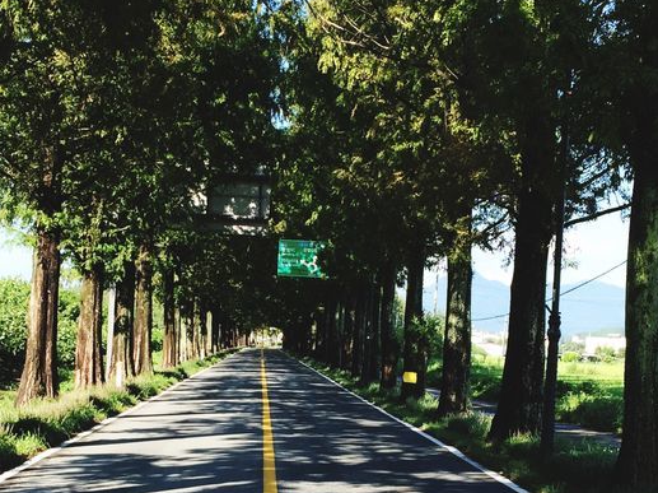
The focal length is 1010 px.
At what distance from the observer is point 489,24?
13.0 m

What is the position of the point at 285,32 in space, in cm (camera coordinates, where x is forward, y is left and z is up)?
(2086, 89, 420)

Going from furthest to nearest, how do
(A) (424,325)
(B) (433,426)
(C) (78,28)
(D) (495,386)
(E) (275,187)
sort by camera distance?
(D) (495,386)
(E) (275,187)
(A) (424,325)
(B) (433,426)
(C) (78,28)

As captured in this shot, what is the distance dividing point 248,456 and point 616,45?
758cm

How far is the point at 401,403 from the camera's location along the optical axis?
1094 inches

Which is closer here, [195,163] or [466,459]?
[466,459]

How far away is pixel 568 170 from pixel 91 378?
49.5ft

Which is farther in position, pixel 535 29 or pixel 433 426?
pixel 433 426

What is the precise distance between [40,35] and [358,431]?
972 cm

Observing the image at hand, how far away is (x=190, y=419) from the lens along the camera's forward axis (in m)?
21.2

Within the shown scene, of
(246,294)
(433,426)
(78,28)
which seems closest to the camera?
(78,28)

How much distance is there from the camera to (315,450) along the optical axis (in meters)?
16.0

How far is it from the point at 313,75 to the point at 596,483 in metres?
13.5

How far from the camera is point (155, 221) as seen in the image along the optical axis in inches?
902

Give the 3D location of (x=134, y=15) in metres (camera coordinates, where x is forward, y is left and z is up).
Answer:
(14.00, 2.64, 3.06)

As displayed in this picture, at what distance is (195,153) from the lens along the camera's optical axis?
22.2 metres

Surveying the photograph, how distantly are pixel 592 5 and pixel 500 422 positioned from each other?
8034 millimetres

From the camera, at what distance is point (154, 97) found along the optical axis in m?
19.0

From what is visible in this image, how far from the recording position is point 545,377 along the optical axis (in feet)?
49.4

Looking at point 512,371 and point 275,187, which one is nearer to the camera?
point 512,371

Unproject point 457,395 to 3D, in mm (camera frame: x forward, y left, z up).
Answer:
(22955, -2927, -3421)

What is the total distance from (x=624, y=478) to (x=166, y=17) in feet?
38.6

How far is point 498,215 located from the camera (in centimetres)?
1978
